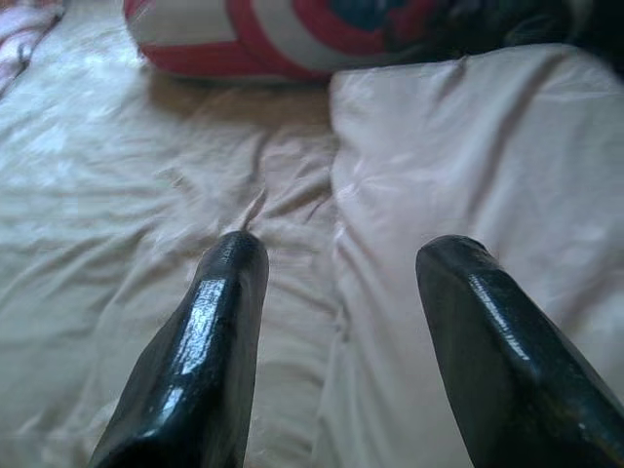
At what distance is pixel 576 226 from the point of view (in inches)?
13.05

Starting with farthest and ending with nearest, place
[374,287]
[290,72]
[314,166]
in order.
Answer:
[290,72] → [314,166] → [374,287]

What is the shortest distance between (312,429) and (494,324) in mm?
311

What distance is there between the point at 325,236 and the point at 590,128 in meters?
0.318

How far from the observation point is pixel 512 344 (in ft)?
0.204

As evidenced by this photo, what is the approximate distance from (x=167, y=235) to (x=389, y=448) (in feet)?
1.248

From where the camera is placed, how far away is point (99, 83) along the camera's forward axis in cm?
83.4

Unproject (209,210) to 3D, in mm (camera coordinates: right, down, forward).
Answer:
(-150, -32, 546)

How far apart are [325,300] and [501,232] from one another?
7.60 inches

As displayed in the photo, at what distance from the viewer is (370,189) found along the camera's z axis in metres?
0.418

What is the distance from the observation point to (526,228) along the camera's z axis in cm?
33.7

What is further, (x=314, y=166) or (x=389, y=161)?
(x=314, y=166)

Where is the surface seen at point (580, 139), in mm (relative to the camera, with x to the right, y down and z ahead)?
(277, -98, 416)

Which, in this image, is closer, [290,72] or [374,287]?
[374,287]

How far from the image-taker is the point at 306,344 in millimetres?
397

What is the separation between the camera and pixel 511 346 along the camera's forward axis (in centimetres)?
6.2

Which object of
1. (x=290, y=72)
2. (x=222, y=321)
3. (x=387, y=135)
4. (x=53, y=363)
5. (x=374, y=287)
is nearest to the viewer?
(x=222, y=321)

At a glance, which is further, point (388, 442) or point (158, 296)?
point (158, 296)

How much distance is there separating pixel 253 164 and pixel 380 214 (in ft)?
0.990

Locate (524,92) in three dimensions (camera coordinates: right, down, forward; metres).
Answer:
(0.255, -0.175, 0.488)

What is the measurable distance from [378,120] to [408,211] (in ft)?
0.606

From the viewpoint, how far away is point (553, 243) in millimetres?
322

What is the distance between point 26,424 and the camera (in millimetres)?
360
